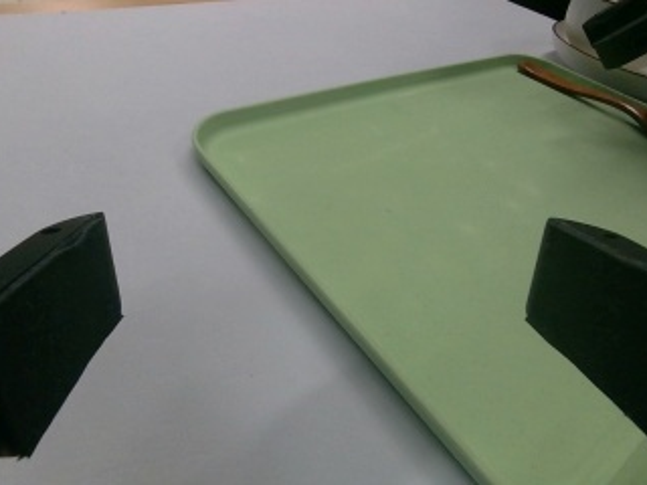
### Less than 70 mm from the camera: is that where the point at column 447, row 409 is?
No

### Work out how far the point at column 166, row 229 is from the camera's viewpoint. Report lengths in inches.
8

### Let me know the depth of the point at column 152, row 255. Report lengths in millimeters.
195

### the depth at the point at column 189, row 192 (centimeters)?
23

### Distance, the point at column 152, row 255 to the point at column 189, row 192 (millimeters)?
49

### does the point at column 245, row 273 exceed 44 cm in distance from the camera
No

